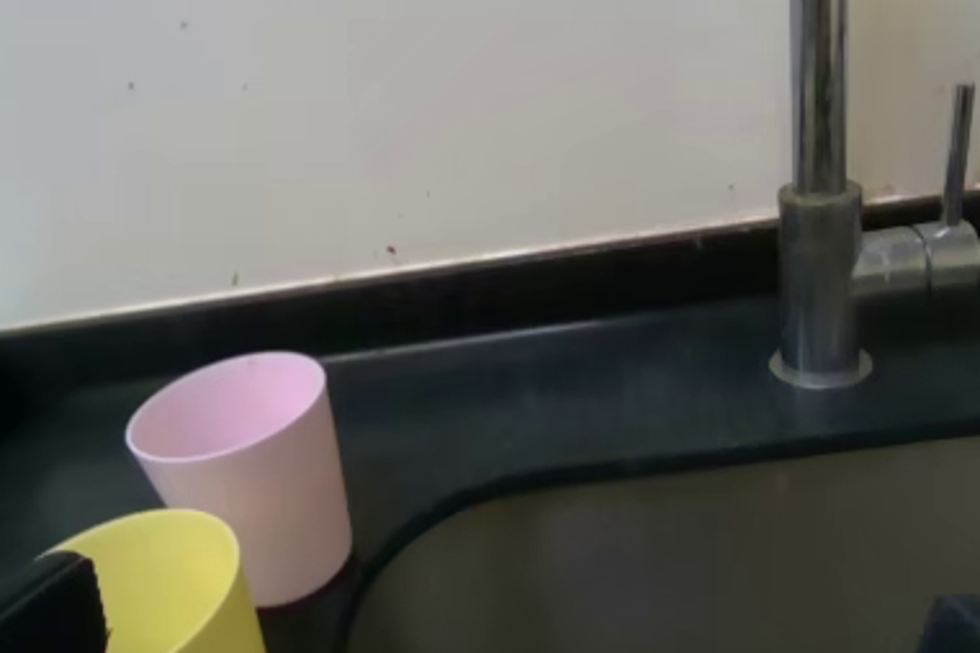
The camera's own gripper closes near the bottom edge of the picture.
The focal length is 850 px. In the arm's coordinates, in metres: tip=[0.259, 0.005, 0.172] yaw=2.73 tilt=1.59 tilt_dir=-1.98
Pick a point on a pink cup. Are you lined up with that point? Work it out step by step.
Pink cup: pixel (240, 471)
Spot straight below the gripper: below the picture
Error right in the picture ≈ -0.120 m
Error up in the picture ≈ 0.169 m
Picture right, in the arm's axes = (cos(yaw), sin(yaw)) = (cos(2.73), sin(2.73)) = (-0.916, 0.400)
Picture up, in the arm's axes = (-sin(yaw), cos(yaw)) = (-0.400, -0.916)
Move = error right · picture right + error up · picture up = -0.120 · (-0.916, 0.400) + 0.169 · (-0.400, -0.916) = (0.042, -0.203) m
Target = tip + move = (0.259, 0.005) + (0.042, -0.203) = (0.301, -0.198) m
Distance to move = √(0.042² + (-0.203)²) = 0.207 m
Lined up (within 0.02 m)? 0.207 ≥ 0.02, so no
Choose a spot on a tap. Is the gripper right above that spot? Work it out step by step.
Tap: pixel (816, 137)
Spot straight below the gripper: below the picture
Error right in the picture ≈ 0.121 m
Error up in the picture ≈ 0.297 m
Picture right, in the arm's axes = (cos(yaw), sin(yaw)) = (cos(2.73), sin(2.73)) = (-0.916, 0.400)
Picture up, in the arm's axes = (-sin(yaw), cos(yaw)) = (-0.400, -0.916)
Move = error right · picture right + error up · picture up = 0.121 · (-0.916, 0.400) + 0.297 · (-0.400, -0.916) = (-0.230, -0.224) m
Target = tip + move = (0.259, 0.005) + (-0.230, -0.224) = (0.029, -0.219) m
Distance to move = √((-0.230)² + (-0.224)²) = 0.321 m
Lined up (within 0.02 m)? 0.321 ≥ 0.02, so no
